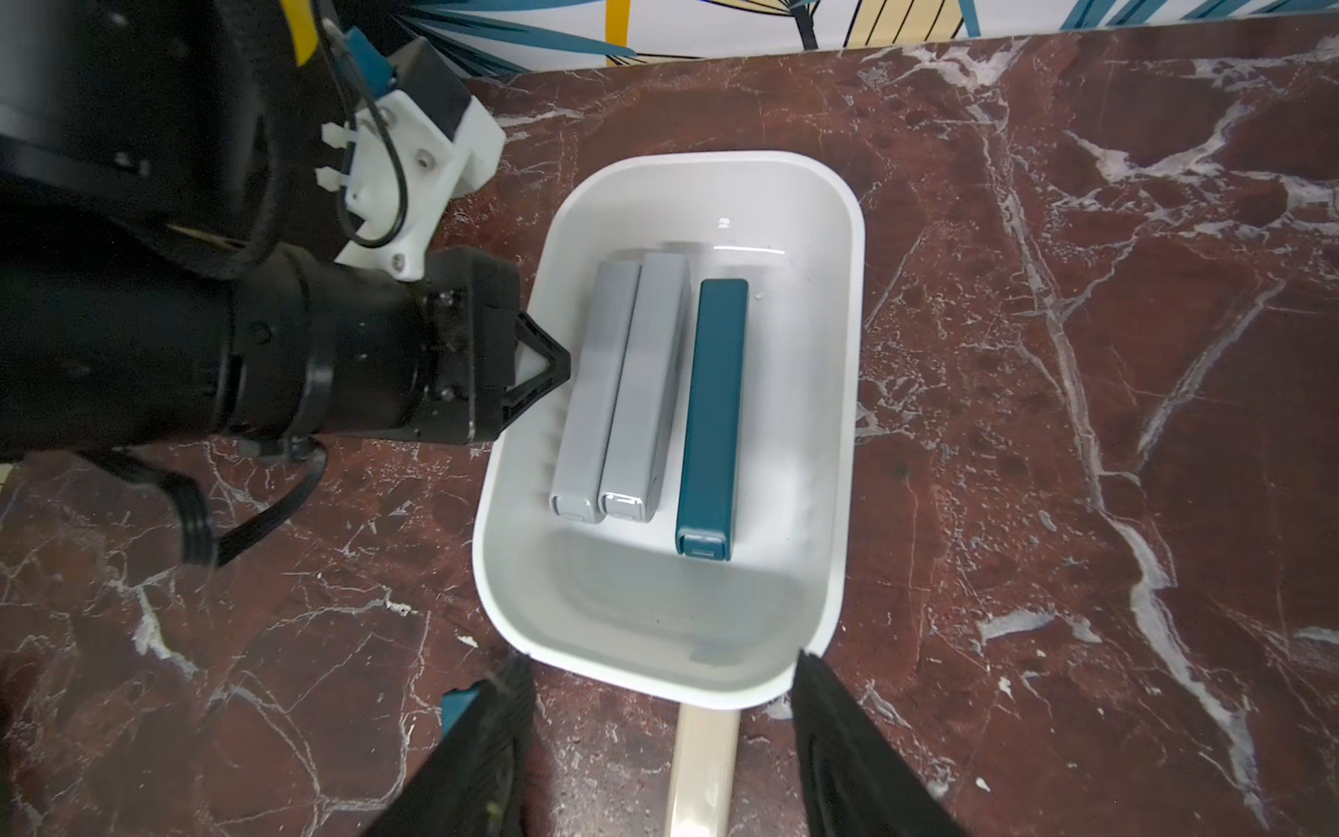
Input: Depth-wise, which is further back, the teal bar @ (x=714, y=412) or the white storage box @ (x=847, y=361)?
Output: teal bar
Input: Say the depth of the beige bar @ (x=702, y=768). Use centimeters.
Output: 20
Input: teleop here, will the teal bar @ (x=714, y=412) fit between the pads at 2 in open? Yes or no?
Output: yes
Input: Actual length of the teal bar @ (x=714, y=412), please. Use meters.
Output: 0.14
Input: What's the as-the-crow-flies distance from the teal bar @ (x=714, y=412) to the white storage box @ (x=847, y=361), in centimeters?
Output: 7
